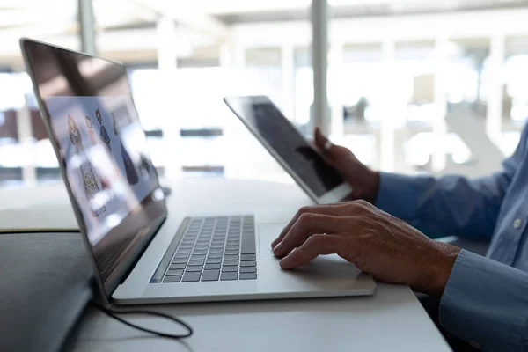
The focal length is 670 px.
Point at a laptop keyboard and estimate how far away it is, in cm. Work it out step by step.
Position in the image: (215, 251)
Opposite edges: (163, 276), (254, 237)
Span in the image = sqrt((254 - 163)^2 + (276 - 237)^2) = 99 px
Actual span ≈ 10.1 cm
Distance from the camera = focal length * actual span / span in the image = 670 * 10.1 / 99 = 68.4 cm
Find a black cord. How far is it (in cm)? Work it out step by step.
Position in the image: (148, 312)
Opposite edges: (91, 304), (192, 333)
Span in the image = sqrt((192 - 91)^2 + (333 - 304)^2) = 105 px
Actual span ≈ 8.9 cm
Distance from the camera = focal length * actual span / span in the image = 670 * 8.9 / 105 = 56.8 cm
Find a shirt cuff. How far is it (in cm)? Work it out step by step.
Position in the image: (398, 195)
Opposite edges: (385, 172), (411, 219)
Span in the image = sqrt((411 - 385)^2 + (219 - 172)^2) = 54 px
Actual span ≈ 7.6 cm
Distance from the camera = focal length * actual span / span in the image = 670 * 7.6 / 54 = 94.3 cm
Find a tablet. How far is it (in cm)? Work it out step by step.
Position in the image: (289, 149)
Opposite edges: (238, 97), (341, 200)
Span in the image = sqrt((341 - 238)^2 + (200 - 97)^2) = 146 px
Actual span ≈ 19.9 cm
Distance from the camera = focal length * actual span / span in the image = 670 * 19.9 / 146 = 91.3 cm
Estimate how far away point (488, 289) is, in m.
0.62
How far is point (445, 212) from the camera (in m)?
0.94
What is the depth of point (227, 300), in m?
0.58
